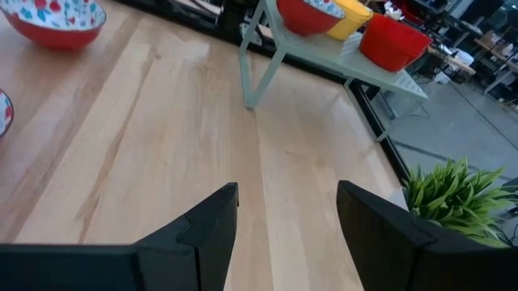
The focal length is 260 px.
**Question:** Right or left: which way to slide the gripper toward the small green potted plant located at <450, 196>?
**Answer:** Right

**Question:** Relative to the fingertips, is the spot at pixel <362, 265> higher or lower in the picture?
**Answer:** Lower

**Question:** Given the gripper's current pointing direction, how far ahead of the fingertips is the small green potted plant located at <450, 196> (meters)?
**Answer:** 0.175 m

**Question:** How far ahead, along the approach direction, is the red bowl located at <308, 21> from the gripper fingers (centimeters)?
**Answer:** 33.9 cm

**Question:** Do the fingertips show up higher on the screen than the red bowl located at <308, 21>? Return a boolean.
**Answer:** False

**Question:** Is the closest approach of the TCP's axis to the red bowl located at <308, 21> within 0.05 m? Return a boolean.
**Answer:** False

